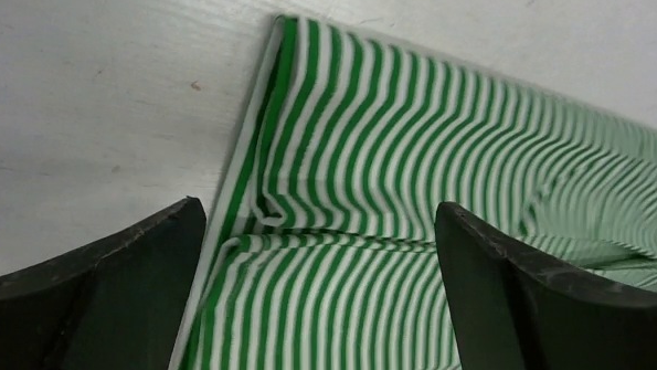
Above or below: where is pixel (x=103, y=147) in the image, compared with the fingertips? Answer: In the image, pixel (x=103, y=147) is above the fingertips.
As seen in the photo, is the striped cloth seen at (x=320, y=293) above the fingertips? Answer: No.
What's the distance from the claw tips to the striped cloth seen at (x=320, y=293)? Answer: The fingertips are 0.09 m from the striped cloth.
